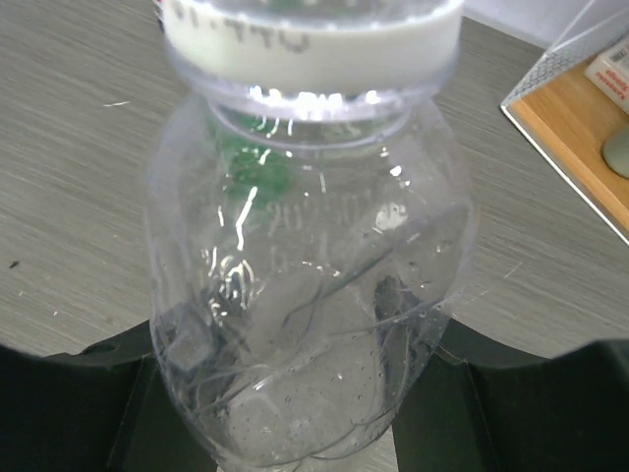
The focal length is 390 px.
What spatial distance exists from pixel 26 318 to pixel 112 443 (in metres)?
0.324

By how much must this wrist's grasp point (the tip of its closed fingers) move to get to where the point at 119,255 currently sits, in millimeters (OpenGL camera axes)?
(-171, 1, -188)

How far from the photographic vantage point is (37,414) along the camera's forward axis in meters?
0.046

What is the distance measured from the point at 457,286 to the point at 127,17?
46.5 cm

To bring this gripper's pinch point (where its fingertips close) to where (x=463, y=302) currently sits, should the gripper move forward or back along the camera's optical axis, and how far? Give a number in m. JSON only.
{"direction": "forward", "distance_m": 0.208}

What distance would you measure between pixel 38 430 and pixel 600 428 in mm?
62

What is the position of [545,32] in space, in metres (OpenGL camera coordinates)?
(0.308, 0.271, -0.510)

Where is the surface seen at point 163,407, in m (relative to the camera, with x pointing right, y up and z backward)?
(-0.030, -0.034, -0.074)

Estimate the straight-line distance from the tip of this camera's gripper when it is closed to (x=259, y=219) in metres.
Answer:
0.360

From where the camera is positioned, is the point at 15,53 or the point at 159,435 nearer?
the point at 159,435

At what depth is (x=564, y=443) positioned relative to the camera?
0.135 ft

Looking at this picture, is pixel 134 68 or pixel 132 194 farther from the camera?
pixel 134 68

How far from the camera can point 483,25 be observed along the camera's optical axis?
1.626 ft

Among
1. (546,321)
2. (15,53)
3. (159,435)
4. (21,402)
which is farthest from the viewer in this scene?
(15,53)

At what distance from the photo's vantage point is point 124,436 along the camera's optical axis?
0.208 feet

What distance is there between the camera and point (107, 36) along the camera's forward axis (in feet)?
1.387

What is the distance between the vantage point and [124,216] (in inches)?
13.80

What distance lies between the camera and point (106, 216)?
34.9 centimetres

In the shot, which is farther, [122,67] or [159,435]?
[122,67]

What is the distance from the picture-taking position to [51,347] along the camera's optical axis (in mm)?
305

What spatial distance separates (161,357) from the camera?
7.4 cm

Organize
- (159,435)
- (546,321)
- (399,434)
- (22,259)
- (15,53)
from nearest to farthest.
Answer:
(159,435) < (399,434) < (22,259) < (546,321) < (15,53)

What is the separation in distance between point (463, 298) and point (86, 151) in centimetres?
38.6

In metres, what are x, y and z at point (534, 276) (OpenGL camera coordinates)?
(0.214, -0.040, -0.375)

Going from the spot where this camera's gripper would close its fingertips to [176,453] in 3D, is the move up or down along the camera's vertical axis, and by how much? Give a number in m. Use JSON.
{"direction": "down", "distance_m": 0.029}

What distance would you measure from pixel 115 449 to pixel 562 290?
0.415 m

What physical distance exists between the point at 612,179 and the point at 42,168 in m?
0.581
